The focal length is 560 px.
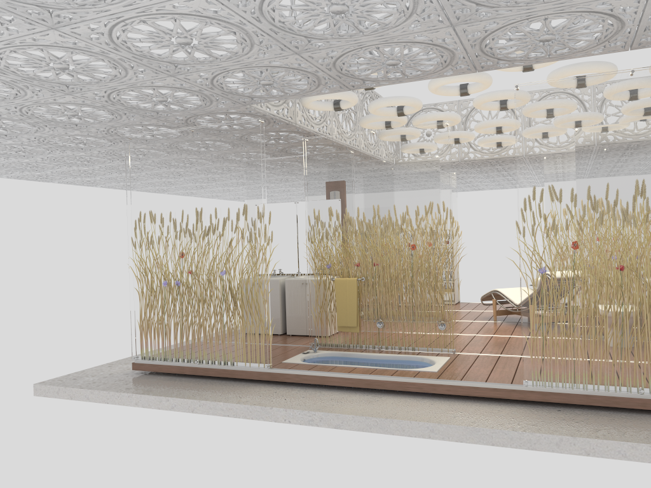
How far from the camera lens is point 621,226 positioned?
4.54 m

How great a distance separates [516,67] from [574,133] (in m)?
1.41

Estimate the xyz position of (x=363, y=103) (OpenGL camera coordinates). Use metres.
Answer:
(0.66, 2.42, -9.67)

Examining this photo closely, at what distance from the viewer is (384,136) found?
661 centimetres

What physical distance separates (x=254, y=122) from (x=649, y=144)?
3613 mm

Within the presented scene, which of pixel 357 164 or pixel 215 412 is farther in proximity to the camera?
pixel 357 164

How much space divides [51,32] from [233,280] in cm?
296

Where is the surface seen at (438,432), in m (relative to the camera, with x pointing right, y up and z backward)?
(0.90, -1.50, -4.47)

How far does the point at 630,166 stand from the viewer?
178 inches

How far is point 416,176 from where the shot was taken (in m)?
6.46

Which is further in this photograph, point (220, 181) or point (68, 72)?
point (220, 181)

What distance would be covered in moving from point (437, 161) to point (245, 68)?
8.44ft

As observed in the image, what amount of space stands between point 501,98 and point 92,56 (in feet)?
15.7

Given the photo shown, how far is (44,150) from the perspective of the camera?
834 centimetres

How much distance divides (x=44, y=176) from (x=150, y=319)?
657 cm

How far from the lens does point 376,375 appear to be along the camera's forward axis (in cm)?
544

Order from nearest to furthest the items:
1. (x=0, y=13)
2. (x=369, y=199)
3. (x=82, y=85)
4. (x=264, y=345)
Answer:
(x=0, y=13)
(x=82, y=85)
(x=264, y=345)
(x=369, y=199)

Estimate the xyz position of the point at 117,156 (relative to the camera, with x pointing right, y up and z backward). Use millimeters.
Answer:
(-3375, 1417, -9138)

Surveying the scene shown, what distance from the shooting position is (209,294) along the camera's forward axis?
20.0 ft

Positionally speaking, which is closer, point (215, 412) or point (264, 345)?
point (215, 412)

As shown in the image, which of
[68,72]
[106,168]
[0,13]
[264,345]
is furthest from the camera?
[106,168]

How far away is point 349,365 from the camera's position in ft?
19.3

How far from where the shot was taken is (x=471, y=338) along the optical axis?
726 centimetres
